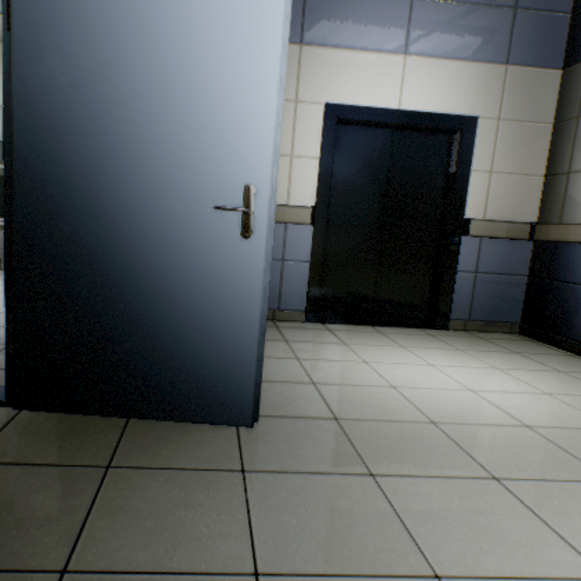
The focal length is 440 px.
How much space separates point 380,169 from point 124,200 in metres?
3.30

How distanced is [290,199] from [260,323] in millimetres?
2646

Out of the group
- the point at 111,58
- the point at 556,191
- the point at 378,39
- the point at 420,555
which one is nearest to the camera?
the point at 420,555

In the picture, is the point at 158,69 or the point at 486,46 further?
the point at 486,46

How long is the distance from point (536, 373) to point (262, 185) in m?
2.72

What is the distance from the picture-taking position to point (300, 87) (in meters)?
4.19

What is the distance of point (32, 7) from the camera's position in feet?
5.34

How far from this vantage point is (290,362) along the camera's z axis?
10.2 ft

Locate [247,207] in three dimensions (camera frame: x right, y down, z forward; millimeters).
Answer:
(-186, -339, 1803)

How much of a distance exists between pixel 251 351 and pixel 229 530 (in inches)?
29.4

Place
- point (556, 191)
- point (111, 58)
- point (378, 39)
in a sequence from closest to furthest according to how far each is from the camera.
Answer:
point (111, 58), point (378, 39), point (556, 191)

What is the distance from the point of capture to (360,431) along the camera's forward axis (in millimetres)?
2128

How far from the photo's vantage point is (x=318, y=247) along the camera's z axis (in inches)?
174

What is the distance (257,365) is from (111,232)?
841 millimetres

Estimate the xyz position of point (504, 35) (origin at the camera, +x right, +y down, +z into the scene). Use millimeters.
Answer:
(1983, -2417, 4473)

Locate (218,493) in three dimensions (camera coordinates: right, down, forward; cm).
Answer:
(-25, 70, 150)

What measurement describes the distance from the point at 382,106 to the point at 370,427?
10.8ft

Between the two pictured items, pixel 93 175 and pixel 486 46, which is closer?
pixel 93 175

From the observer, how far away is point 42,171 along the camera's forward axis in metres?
1.71

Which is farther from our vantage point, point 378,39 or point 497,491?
point 378,39

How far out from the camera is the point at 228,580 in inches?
44.6

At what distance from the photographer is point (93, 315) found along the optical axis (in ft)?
5.96

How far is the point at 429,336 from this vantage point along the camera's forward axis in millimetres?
4429
